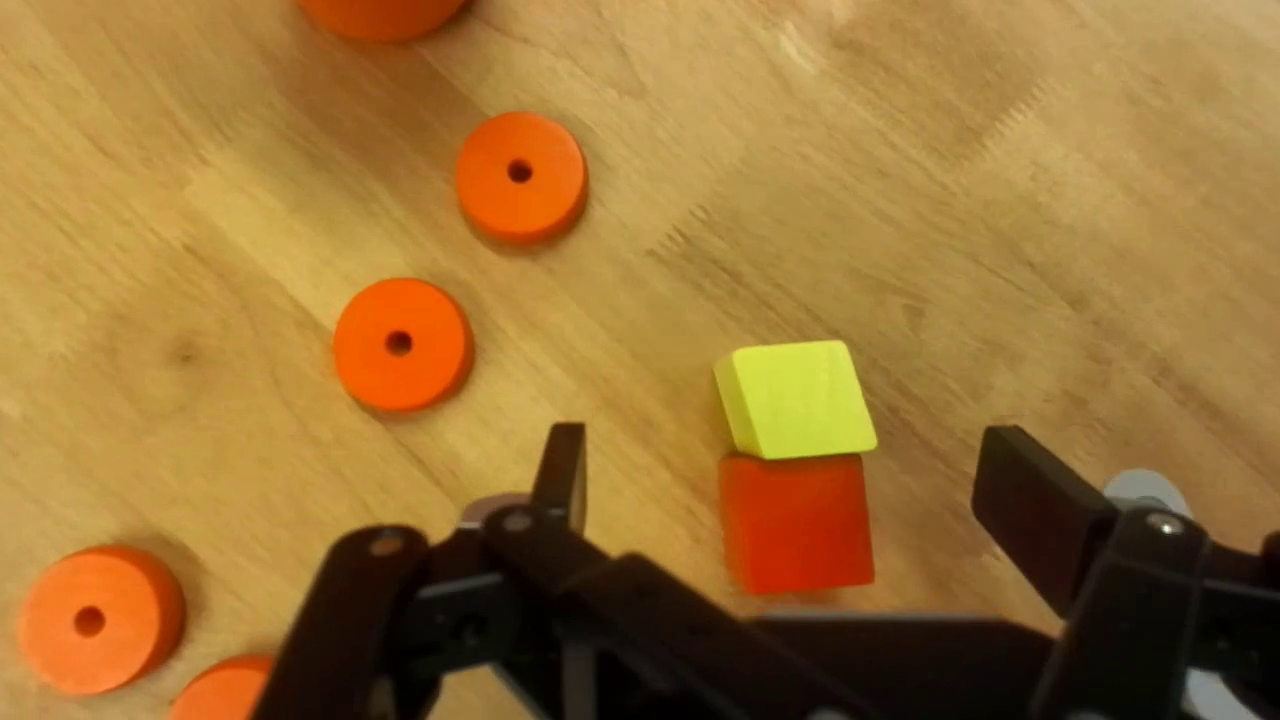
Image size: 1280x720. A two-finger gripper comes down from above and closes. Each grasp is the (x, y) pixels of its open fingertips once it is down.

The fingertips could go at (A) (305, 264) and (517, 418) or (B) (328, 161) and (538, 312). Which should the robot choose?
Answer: A

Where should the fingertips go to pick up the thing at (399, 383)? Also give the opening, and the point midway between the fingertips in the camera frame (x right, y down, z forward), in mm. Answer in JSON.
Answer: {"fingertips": [[367, 445], [448, 252]], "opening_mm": 59, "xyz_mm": [-66, -5, 206]}

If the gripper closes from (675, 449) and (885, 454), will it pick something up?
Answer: Yes

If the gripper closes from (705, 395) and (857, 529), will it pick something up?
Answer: No

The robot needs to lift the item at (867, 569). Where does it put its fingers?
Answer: [[680, 465], [880, 459]]

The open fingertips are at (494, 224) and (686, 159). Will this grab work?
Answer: No

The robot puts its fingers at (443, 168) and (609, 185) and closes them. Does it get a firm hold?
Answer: Yes

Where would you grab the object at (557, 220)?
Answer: [[426, 215], [621, 153]]

